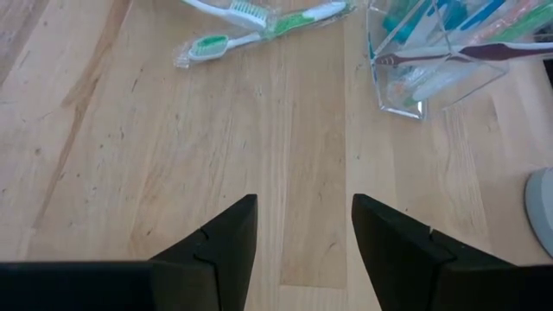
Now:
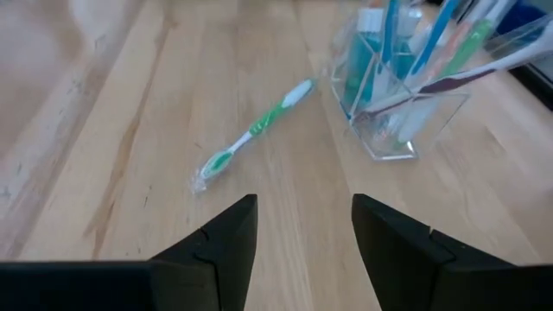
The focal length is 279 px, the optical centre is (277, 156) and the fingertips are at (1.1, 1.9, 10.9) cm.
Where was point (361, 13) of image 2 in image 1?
out of view
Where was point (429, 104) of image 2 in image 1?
[461, 69]
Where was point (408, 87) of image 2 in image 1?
[450, 42]
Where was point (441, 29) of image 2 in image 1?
out of view
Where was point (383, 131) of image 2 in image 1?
[400, 82]
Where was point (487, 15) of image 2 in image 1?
out of view
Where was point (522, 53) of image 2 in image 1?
out of view
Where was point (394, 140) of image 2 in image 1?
[408, 95]
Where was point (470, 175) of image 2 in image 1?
[459, 141]
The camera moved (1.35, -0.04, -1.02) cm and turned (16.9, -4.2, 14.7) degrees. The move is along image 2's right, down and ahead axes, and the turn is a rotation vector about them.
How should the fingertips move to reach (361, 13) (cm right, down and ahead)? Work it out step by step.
In image 1: out of view, so can't triangulate
Depth: about 26.1 cm
Right of the camera = (x - centre x) * depth / focal length = (361 - 277) * 26.1 / 279 = 7.9 cm
Down from the camera = (y - centre y) * depth / focal length = (13 - 156) * 26.1 / 279 = -13.4 cm
From the fingertips = (right, down, depth) - fingertips = (7.9, -13.4, 26.1) - (1.1, 1.9, 10.9) = (6.8, -15.3, 15.2) cm
Between the fingers? no
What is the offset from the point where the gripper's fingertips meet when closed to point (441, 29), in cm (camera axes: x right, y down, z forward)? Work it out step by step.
In image 1: out of view, so can't triangulate
Depth: about 20.6 cm
Right of the camera: about 12.2 cm
Down from the camera: about -9.5 cm
From the fingertips = (right, down, depth) - fingertips = (12.2, -9.5, 20.6) - (1.1, 1.9, 10.9) = (11.1, -11.4, 9.7) cm
Between the fingers? no
